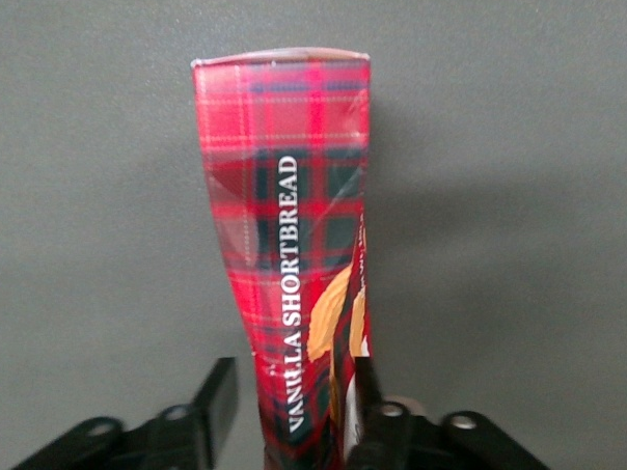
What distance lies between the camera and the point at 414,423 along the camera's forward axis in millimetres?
110

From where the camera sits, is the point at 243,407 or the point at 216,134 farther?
the point at 243,407

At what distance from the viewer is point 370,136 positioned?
0.599 ft

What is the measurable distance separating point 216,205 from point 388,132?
0.105m

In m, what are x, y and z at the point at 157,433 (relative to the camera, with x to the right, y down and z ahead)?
(-0.041, 0.052, 0.105)

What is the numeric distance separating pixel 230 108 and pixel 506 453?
0.103m

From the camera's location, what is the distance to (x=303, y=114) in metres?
0.096

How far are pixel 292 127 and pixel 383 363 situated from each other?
0.504 ft

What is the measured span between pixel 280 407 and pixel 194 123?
0.129m

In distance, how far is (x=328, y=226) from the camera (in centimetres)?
10.6

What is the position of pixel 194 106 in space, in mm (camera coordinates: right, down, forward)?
(-54, -58, 183)

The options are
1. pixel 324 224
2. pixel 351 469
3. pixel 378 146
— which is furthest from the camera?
pixel 378 146

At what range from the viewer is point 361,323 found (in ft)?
0.496

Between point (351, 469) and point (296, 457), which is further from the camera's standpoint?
point (296, 457)

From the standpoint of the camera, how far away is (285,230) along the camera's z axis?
10.4cm

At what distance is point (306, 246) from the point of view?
0.346 ft

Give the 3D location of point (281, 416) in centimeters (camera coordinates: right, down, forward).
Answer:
(-0.9, 5.4, 11.8)

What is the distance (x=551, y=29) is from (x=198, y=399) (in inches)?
7.81

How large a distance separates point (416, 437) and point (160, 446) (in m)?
0.066

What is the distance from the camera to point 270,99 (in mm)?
95

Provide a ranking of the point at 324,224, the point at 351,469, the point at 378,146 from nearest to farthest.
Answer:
the point at 351,469 < the point at 324,224 < the point at 378,146

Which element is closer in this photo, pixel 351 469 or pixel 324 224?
pixel 351 469

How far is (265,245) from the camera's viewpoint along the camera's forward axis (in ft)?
0.343
